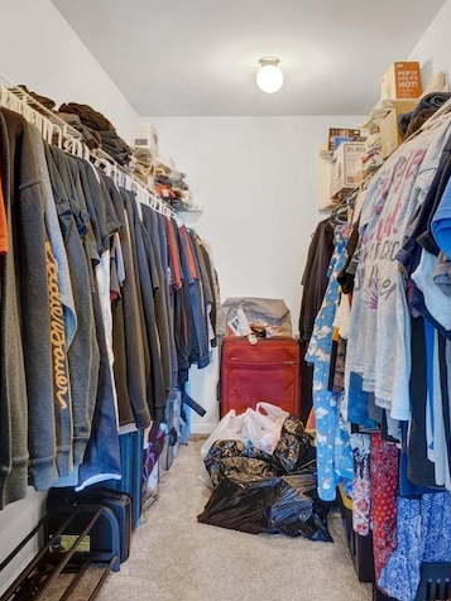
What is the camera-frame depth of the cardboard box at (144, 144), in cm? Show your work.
Opposite edges: (145, 120), (145, 159)
Actual span parallel to the image plane ≈ 25.5 cm
Span in pixels = 159 − 120 = 39 px
Focal length ≈ 490 px
Distance from the camera = focal length × actual span / span in pixels = 490 × 25.5 / 39 = 320.4 cm
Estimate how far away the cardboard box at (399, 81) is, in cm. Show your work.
Opposite edges: (381, 81), (422, 81)
Actual span parallel to the image plane ≈ 19.1 cm
Span in pixels = 422 − 381 = 41 px
Distance from the camera = focal length × actual span / span in pixels = 490 × 19.1 / 41 = 228.3 cm
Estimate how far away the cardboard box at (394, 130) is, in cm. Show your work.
Opposite edges: (406, 99), (383, 159)
Actual span parallel to the image plane ≈ 25.8 cm
Span in pixels = √((406 − 383)² + (159 − 99)²) = 64 px
Distance from the camera = focal length × actual span / span in pixels = 490 × 25.8 / 64 = 197.5 cm
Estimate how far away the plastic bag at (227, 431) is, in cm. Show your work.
Opposite edges: (248, 408), (203, 459)
Actual span parallel to the image plane ≈ 43.4 cm
Span in pixels = √((248 − 203)² + (459 − 408)²) = 68 px
Distance from the camera = focal length × actual span / span in pixels = 490 × 43.4 / 68 = 312.7 cm
